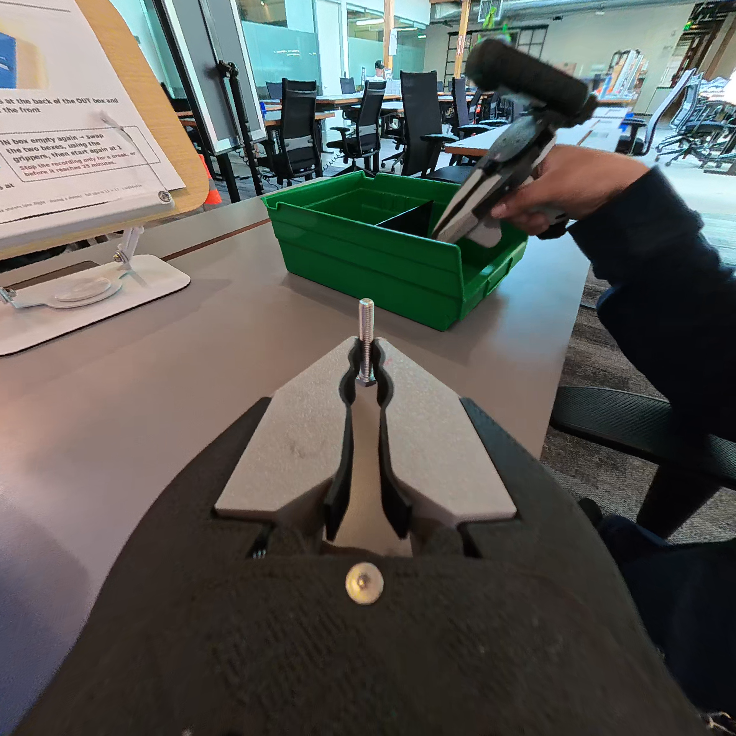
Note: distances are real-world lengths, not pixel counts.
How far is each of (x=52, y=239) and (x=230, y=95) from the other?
0.79 metres

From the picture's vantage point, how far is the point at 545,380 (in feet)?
0.97

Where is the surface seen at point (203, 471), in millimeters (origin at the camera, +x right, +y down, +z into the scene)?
(-38, 24, 72)

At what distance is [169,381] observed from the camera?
297mm

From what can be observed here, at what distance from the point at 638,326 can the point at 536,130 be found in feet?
0.72

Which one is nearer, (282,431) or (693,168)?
(282,431)

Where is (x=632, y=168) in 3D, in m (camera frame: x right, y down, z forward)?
(0.245, -0.185, 0.286)

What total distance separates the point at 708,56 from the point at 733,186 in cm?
324.6

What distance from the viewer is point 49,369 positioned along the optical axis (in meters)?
0.31

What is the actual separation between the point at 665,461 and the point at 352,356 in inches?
14.83

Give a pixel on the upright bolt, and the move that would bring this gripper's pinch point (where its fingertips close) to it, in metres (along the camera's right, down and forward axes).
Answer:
[365,338], offset (0.000, 0.002, -0.020)

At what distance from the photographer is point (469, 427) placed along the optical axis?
0.09m

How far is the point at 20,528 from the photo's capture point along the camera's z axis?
19.9 cm

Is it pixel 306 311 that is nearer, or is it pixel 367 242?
pixel 367 242

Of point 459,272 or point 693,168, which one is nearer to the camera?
point 459,272

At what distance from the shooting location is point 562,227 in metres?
0.36

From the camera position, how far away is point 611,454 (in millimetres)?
1095

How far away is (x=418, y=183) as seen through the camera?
470 millimetres
